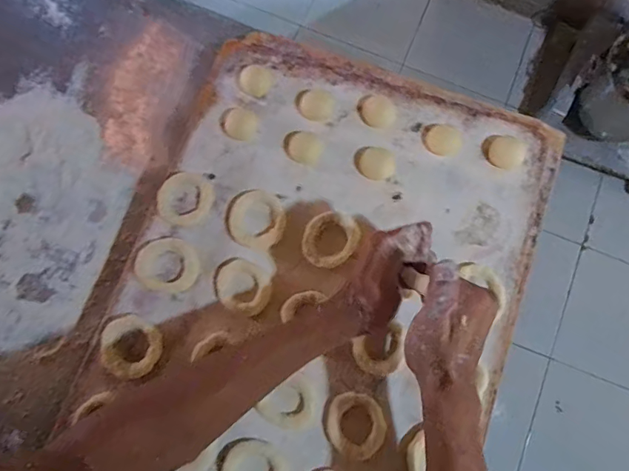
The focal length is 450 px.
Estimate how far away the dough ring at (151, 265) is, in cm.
48.6
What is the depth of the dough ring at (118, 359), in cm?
46.8
